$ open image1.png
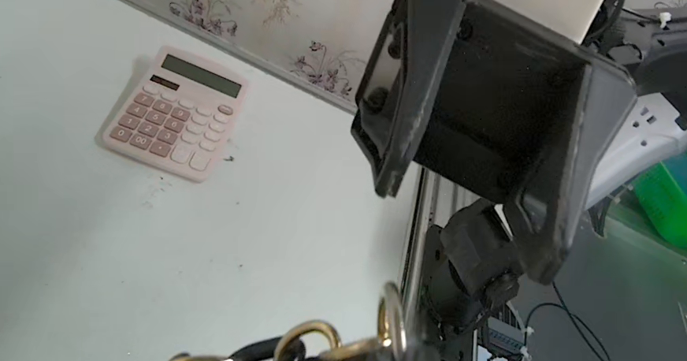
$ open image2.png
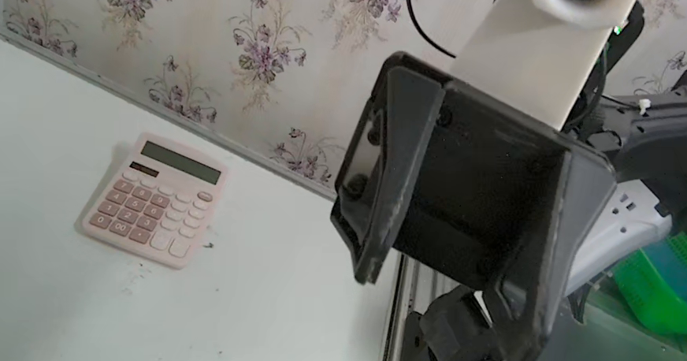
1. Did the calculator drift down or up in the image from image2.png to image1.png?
up
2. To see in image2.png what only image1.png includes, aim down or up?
down
